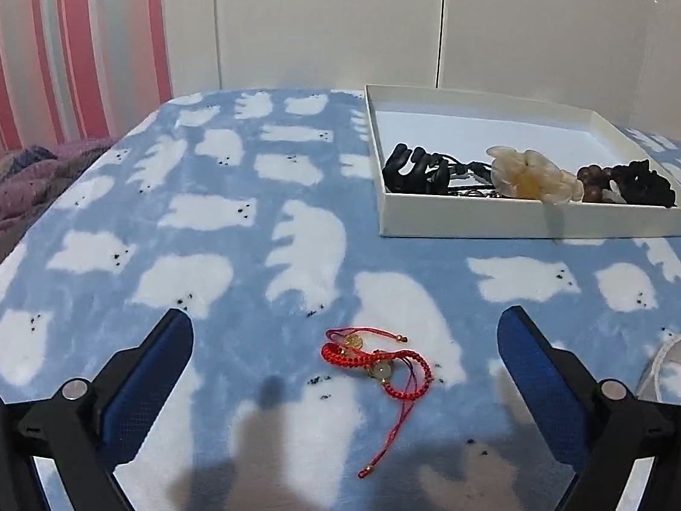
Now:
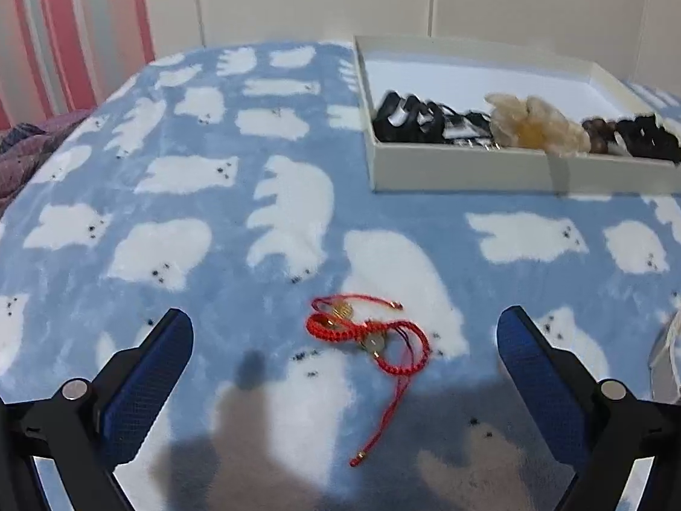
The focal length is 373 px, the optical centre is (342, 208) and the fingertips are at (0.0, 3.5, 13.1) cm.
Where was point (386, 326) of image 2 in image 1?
[393, 355]
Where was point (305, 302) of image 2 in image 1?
[320, 333]
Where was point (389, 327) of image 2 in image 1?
[395, 356]
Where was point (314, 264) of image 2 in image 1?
[328, 300]
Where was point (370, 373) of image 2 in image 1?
[378, 397]
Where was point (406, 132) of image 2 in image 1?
[414, 182]
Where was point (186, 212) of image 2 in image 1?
[208, 247]
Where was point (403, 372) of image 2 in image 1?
[407, 397]
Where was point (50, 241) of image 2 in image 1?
[74, 265]
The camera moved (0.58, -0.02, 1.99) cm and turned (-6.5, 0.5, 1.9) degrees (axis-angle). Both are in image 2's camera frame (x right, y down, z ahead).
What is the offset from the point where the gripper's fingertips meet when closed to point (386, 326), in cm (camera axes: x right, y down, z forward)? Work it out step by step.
Same point in image 1: (393, 355)
Lens distortion: too large to triangulate
Depth ≈ 14.5 cm
Right of the camera ≈ 1.8 cm
Down from the camera ≈ 4.8 cm
Offset = (right, down, depth) - fingertips = (1.8, 4.8, 14.5) - (0.0, 3.5, 13.1) = (1.8, 1.3, 1.4) cm
Would the fingertips close on that exact spot? maybe
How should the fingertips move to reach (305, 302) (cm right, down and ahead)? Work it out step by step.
Same point in image 1: (320, 333)
Lens distortion: small
Corrected for the turn = (320, 333) rotated by (6.5, -0.5, -1.9) degrees = (321, 288)
Disparity in x = 321 - 305 = 16 px
Pixels from centre = 321 - 342 = -21 px
Depth = (focal length × move right - pixels from centre × move ahead) / disparity = (373 × 0.58 - (-21) × 1.99) / 16 = (216.34 - (-41.79)) / 16 = 258.13 / 16 = 16.1 cm
Right of the camera = (x - centre x) × depth / focal length = (305 - 342) × 16.1 / 373 = -1.6 cm
Down from the camera = (y - centre y) × depth / focal length = (302 - 208) × 16.1 / 373 = 4.1 cm
Offset = (right, down, depth) - fingertips = (-1.6, 4.1, 16.1) - (0.0, 3.5, 13.1) = (-1.6, 0.6, 3.0) cm
Would the fingertips close on that exact spot? no
